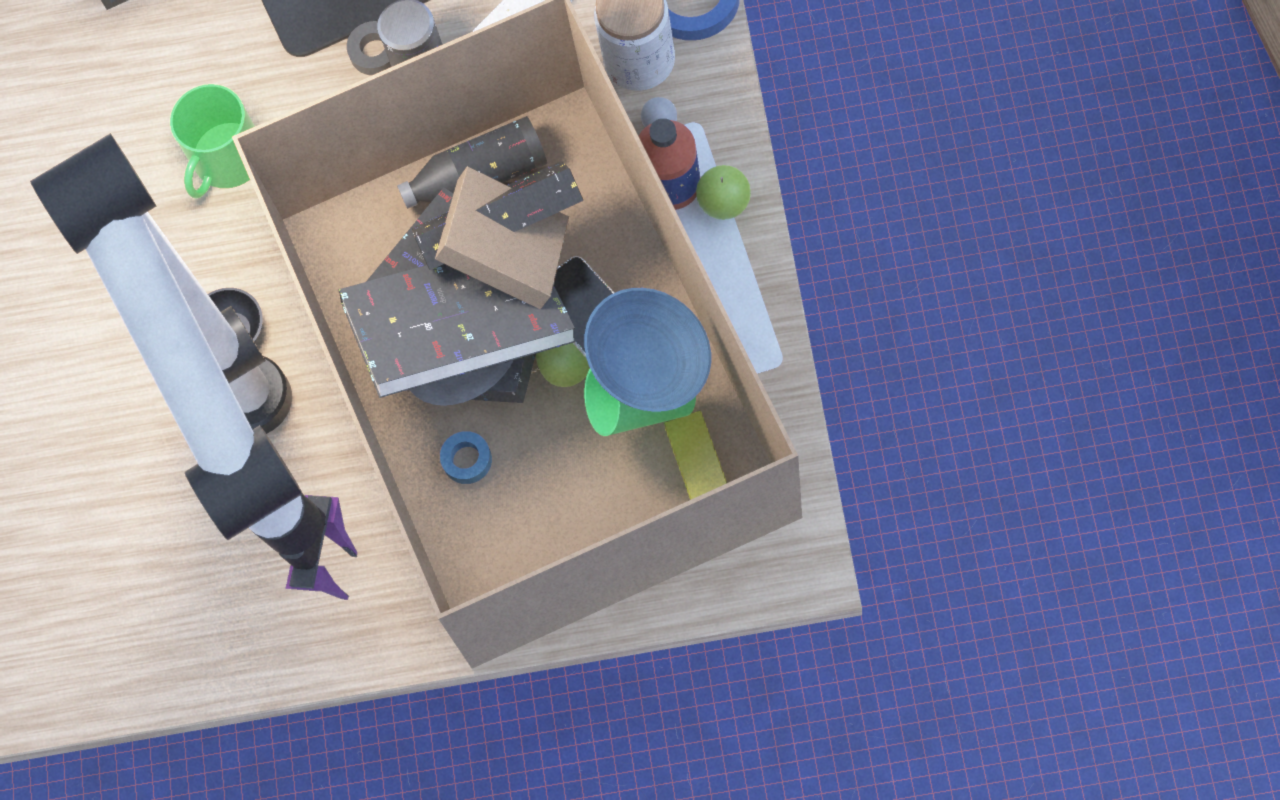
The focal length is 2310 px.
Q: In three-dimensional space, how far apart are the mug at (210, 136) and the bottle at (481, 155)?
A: 1.2 feet
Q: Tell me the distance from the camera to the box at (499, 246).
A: 8.2 feet
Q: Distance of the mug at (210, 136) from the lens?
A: 9.1 feet
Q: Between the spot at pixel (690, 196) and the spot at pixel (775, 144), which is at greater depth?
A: the spot at pixel (775, 144)
